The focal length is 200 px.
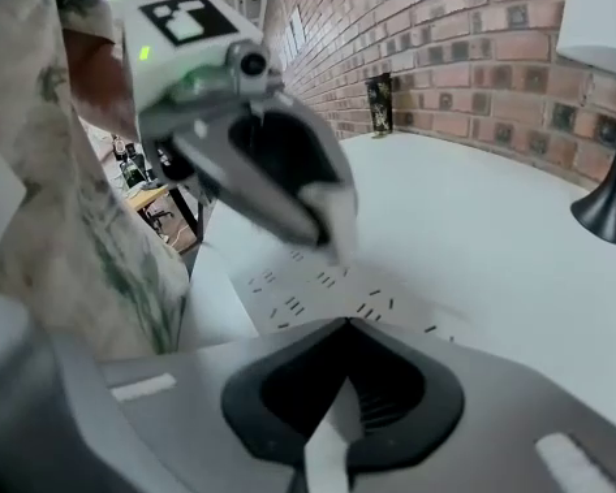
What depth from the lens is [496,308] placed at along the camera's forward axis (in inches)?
3.77

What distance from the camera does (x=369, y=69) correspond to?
59.0cm

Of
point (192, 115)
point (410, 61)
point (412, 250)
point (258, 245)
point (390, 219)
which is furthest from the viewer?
point (410, 61)

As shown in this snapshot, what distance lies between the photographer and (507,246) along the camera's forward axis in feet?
0.40

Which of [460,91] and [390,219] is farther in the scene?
[460,91]

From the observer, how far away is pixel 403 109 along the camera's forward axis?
53.1 centimetres

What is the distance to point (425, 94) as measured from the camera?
0.41 m

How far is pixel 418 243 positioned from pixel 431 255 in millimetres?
20

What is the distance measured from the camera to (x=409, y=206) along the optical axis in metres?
0.22

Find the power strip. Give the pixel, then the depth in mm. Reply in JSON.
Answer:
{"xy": [319, 286], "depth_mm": 173}

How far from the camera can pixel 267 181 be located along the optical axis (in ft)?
0.30

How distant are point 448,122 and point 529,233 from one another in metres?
0.45

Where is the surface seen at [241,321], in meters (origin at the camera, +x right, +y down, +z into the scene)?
(-0.059, 0.066, 0.171)

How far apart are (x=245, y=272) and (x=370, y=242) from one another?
14.2 centimetres

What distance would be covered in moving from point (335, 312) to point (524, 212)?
230 millimetres

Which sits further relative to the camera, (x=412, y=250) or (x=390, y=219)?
(x=390, y=219)

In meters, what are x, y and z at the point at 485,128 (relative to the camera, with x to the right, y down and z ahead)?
(0.395, -0.269, 0.286)

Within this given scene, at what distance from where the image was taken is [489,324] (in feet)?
0.30
